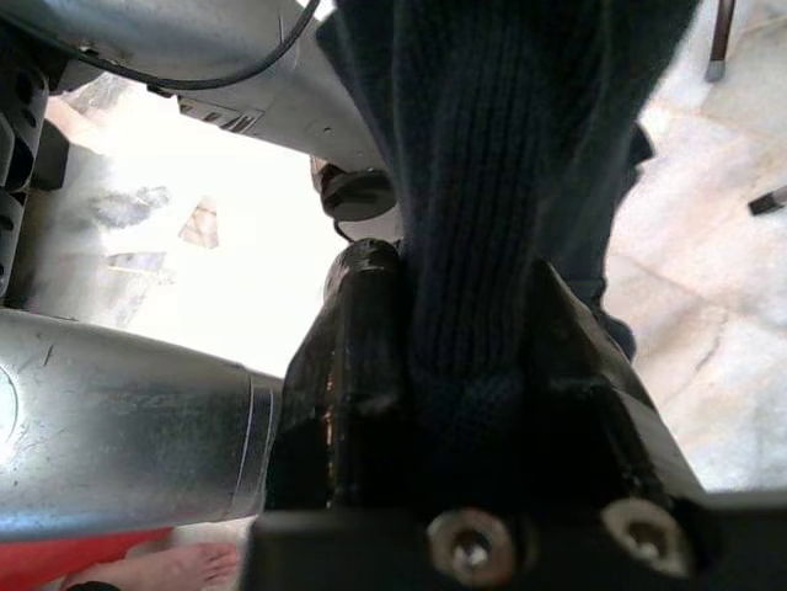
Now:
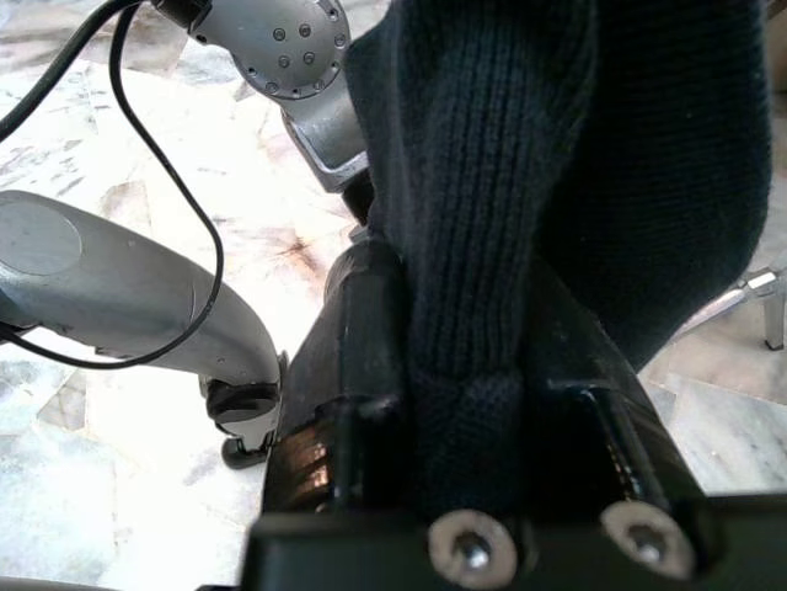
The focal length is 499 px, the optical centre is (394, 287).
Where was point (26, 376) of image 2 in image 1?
[164, 199]
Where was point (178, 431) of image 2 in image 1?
[302, 247]
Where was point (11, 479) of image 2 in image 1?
[169, 290]
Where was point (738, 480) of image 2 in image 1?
out of view
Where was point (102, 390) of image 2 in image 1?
[229, 210]
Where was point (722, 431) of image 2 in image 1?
out of view
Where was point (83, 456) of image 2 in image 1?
[221, 270]
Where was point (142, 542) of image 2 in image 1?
[280, 346]
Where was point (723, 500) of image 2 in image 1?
on the gripper
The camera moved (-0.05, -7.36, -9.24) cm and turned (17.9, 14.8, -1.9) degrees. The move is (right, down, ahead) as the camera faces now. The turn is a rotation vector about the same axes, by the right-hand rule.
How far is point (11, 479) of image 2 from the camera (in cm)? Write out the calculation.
In image 1: (169, 290)
Lens distortion: small
With the camera's turn undone = (169, 290) rotated by (-17.9, -14.8, 1.9) degrees = (-34, 456)
Disparity in x = -34 - 11 = -45 px
Pixels from centre = -34 - 394 = -428 px
Depth = (focal length · move right - pixels from centre · move ahead) / disparity = (499 · (-0.05) - (-428) · (-9.24)) / (-45) = (-24.95 - 3954.72) / (-45) = -3979.67 / (-45) = 88.4 cm
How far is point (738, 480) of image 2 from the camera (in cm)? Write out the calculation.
In image 1: out of view, so can't triangulate
Estimated depth ≈ 85.5 cm
